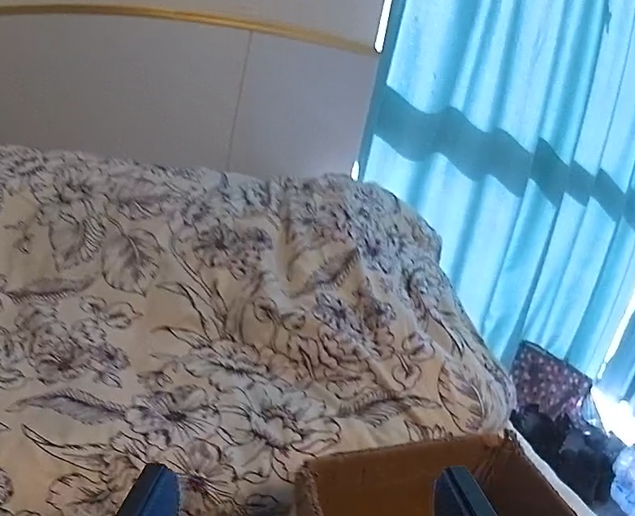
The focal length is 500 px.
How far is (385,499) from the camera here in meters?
0.431

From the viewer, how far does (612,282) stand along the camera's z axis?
189.3cm

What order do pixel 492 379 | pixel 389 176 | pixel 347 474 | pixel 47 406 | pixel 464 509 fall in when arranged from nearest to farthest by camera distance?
pixel 464 509 < pixel 347 474 < pixel 47 406 < pixel 492 379 < pixel 389 176

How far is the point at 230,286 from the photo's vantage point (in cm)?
67.0

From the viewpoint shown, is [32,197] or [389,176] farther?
[389,176]

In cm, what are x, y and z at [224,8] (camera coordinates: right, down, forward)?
(-21.0, -60.0, 107.2)

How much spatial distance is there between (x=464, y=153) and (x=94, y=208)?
44.58 inches

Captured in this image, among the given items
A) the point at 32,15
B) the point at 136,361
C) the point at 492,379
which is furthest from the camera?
the point at 32,15

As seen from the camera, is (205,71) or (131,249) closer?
(131,249)

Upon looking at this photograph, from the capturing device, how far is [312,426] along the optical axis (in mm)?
528

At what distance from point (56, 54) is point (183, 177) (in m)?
0.543

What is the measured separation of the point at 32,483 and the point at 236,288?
36.4cm

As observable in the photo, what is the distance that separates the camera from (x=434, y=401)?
0.569 metres

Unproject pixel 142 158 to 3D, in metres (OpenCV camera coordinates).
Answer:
(-0.409, -0.248, 1.127)

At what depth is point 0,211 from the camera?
0.649 m

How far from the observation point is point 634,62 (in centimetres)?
153.0

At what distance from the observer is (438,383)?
0.585m

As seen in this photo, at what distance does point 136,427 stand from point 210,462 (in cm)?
8.6

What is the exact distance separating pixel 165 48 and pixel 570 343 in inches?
75.76

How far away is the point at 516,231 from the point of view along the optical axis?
165.4 cm

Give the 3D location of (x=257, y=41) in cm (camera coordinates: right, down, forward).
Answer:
(-13.7, -52.7, 112.2)

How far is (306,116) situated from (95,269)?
0.738 m
